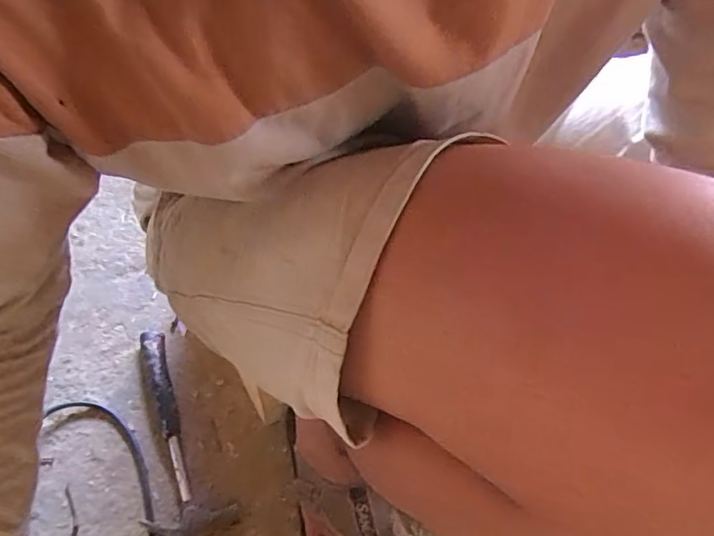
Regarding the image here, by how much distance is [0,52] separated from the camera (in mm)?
186

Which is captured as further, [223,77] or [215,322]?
[215,322]

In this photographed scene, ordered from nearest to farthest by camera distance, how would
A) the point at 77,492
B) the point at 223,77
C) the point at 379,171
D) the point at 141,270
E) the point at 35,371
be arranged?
1. the point at 223,77
2. the point at 379,171
3. the point at 35,371
4. the point at 77,492
5. the point at 141,270

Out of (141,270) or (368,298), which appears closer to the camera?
(368,298)

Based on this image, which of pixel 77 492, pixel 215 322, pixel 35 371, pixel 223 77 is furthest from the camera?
pixel 77 492

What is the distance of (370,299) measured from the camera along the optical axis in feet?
0.702

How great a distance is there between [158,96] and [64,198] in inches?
3.76

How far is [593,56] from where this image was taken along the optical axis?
30.2 cm

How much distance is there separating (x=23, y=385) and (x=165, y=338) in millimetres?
329

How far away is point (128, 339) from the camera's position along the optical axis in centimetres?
71.1

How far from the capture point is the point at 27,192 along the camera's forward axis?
25.5cm

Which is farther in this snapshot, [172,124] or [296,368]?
[296,368]

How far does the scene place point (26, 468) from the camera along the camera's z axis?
1.265ft

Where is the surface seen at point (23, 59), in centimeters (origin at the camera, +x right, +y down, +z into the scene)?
(-12.1, -7.6, 19.2)

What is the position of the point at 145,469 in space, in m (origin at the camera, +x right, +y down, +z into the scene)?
(-0.243, 0.231, 0.608)

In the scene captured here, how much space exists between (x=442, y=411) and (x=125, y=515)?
0.526 m

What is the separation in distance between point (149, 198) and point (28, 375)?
170 mm

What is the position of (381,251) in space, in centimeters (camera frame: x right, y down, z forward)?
(0.9, -0.6, 21.6)

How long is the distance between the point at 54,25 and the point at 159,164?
76mm

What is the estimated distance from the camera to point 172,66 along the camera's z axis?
0.684 ft

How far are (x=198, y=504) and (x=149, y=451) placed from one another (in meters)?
0.088

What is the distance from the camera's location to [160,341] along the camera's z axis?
0.697 meters

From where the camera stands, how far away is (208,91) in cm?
21.8
